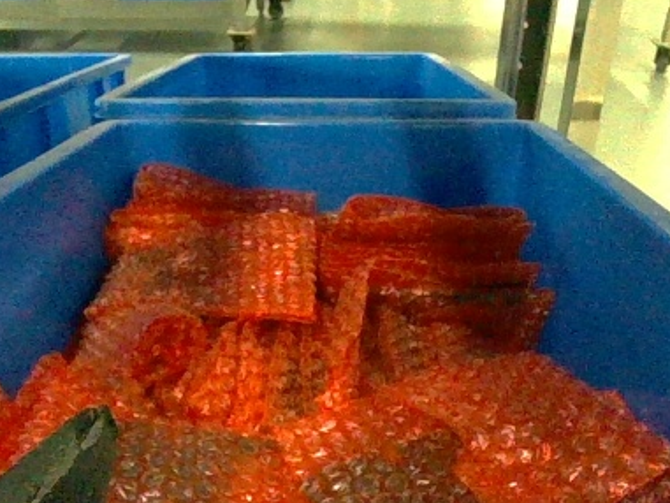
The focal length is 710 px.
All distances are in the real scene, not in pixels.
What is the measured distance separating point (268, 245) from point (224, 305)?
0.070 m

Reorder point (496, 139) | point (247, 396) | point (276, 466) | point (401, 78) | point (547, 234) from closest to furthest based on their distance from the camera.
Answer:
point (276, 466), point (247, 396), point (547, 234), point (496, 139), point (401, 78)

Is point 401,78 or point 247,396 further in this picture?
point 401,78

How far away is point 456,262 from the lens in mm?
476

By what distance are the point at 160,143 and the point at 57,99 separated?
0.252 metres

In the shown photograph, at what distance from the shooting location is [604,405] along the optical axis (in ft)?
0.968

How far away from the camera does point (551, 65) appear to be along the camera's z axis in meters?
0.842

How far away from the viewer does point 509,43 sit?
2.765 feet

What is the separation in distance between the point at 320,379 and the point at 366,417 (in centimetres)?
5.1

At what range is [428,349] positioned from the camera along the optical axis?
16.47 inches

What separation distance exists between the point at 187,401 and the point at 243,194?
24.2 centimetres

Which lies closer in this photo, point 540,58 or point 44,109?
point 44,109

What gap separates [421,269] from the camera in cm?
46.8

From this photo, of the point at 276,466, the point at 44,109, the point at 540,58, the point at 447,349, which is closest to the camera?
the point at 276,466

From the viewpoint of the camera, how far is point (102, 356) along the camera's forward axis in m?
0.356

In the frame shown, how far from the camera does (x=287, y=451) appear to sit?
29.5 cm

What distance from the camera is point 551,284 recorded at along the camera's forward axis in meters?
0.461

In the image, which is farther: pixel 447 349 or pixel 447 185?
pixel 447 185

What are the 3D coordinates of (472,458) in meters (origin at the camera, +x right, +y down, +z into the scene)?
(0.054, 0.082, 0.278)

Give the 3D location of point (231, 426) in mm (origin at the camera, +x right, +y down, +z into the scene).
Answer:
(-47, 79, 315)

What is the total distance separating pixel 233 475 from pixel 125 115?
38.3 centimetres

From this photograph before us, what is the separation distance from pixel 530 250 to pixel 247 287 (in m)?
0.208

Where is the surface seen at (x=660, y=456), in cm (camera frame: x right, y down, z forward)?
(12.1, 7.7, 26.2)
